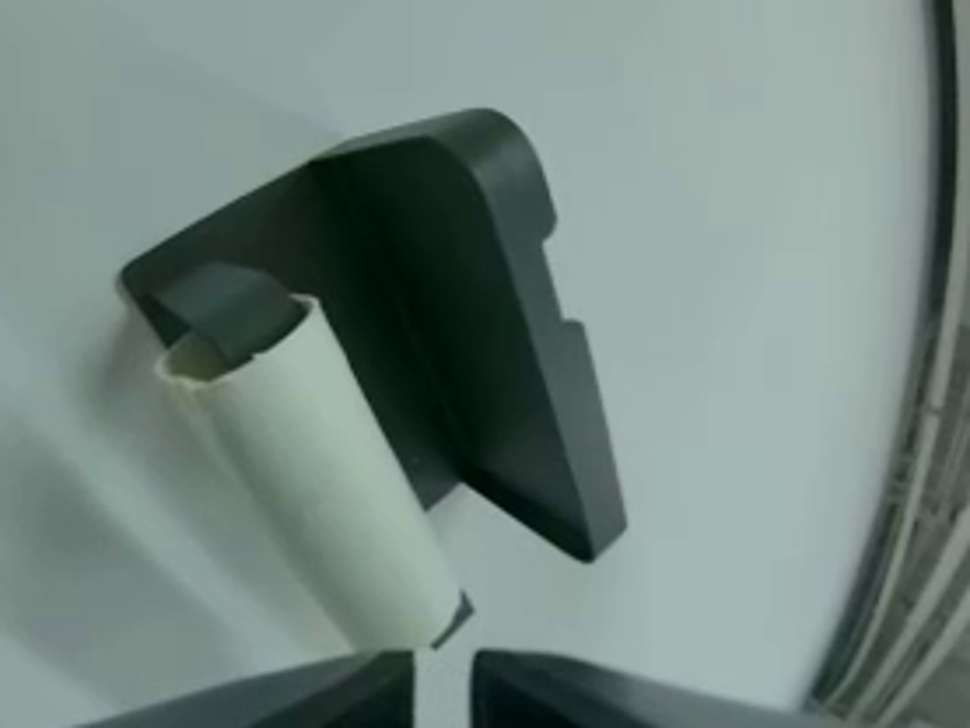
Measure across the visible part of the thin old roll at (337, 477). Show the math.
Real span ≈ 3.3 cm
Opposite edges: (263, 516), (390, 450)
Span in pixels = sqrt((390 - 263)^2 + (516 - 450)^2) = 143 px
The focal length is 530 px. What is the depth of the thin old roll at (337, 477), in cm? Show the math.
Depth = focal length * real span / span in pixels = 530 * 3.3 / 143 = 12.2 cm
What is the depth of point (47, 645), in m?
0.169
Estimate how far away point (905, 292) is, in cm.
61.0
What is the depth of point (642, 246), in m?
0.283
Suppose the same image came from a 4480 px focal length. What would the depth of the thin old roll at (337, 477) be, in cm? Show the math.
Depth = focal length * real span / span in pixels = 4480 * 3.3 / 143 = 103.4 cm
